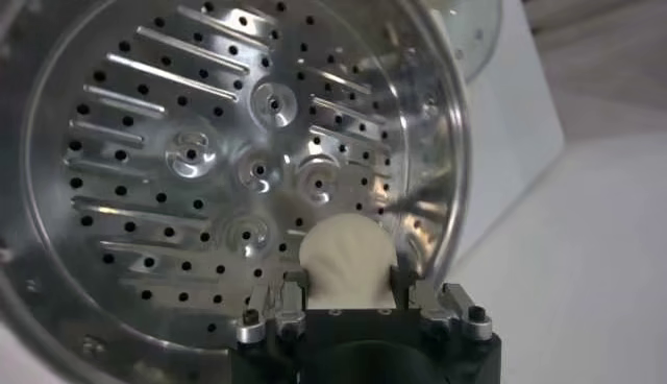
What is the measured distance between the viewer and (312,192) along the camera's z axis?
28.9 cm

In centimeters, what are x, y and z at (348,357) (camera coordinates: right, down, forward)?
(0.5, 6.1, 13.1)

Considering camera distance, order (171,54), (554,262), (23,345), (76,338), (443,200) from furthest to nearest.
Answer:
(554,262), (443,200), (171,54), (76,338), (23,345)

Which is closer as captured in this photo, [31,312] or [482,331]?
[482,331]

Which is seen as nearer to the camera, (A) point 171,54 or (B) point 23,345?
(B) point 23,345

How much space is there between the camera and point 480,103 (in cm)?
56.5

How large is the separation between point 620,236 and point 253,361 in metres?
0.532

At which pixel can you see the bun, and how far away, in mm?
(349,261), 233 mm

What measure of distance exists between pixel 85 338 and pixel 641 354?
0.483m

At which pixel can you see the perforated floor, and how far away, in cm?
(210, 158), 25.0 cm

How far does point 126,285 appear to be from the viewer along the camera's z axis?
0.234 m

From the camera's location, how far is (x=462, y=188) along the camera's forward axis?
0.276 metres

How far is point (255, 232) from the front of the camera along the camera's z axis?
0.272 m

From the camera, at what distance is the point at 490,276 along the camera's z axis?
523 millimetres

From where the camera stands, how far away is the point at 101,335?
0.708ft

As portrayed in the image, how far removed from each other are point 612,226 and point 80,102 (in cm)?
62.1

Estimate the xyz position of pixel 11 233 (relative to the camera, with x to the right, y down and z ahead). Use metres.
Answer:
(-0.179, 0.019, 0.188)

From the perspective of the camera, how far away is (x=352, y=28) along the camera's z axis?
0.935ft

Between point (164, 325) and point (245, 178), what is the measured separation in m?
0.121
